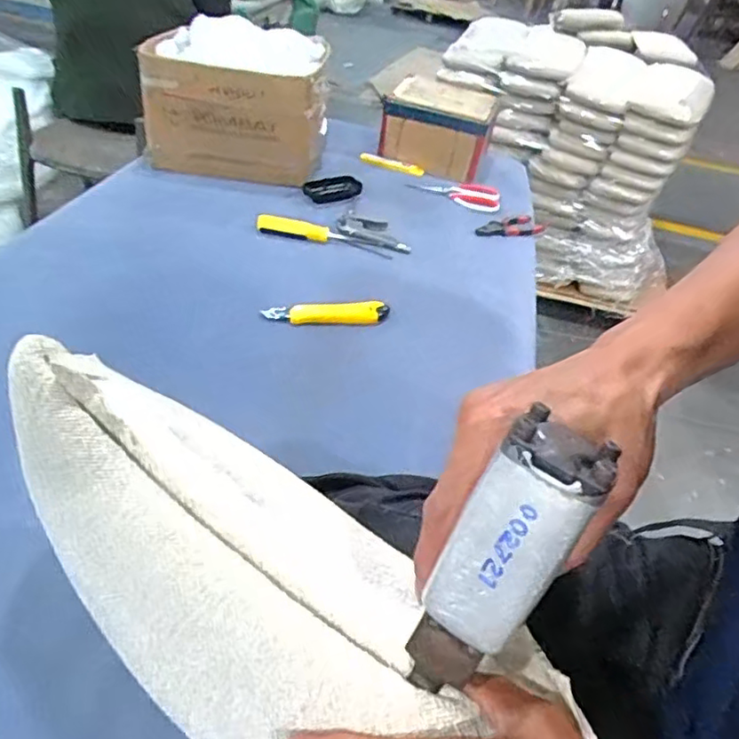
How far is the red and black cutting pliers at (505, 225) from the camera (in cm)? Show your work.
Opposite edges: (475, 229), (544, 227)
Real span across the view ≈ 12.6 cm
Apparent span = √((544 - 475)² + (229 - 227)²) = 69 px
Focal length ≈ 630 px
Distance = focal length × real span / apparent span = 630 × 12.6 / 69 = 115.0 cm
